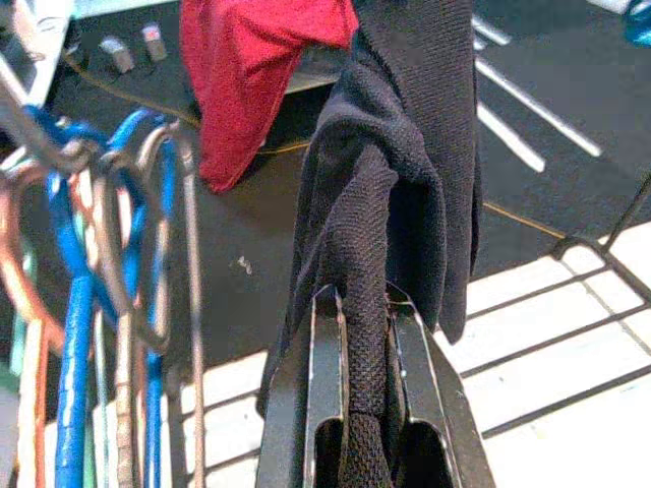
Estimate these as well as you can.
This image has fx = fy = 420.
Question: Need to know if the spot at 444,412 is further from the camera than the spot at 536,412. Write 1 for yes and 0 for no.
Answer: 0

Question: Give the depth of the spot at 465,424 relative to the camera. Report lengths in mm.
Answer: 67

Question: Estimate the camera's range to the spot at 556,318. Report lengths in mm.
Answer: 934

